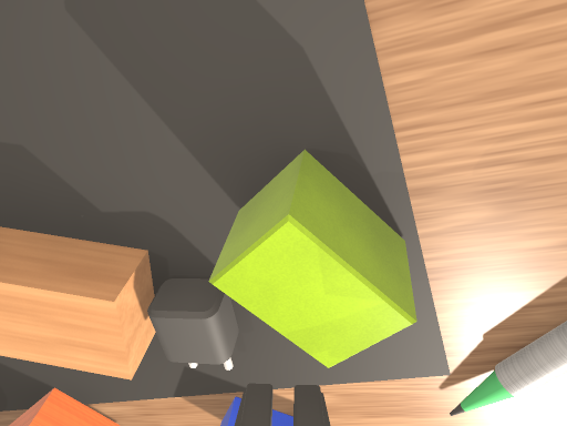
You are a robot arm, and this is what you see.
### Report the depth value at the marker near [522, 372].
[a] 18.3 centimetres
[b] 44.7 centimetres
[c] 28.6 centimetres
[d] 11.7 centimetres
a

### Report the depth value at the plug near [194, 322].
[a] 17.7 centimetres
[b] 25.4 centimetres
a

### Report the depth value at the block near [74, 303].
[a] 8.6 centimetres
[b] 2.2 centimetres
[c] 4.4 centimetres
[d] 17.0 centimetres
d

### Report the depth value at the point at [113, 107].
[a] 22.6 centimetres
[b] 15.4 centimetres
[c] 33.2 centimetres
b

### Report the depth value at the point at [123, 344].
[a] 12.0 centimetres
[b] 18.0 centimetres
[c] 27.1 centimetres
b

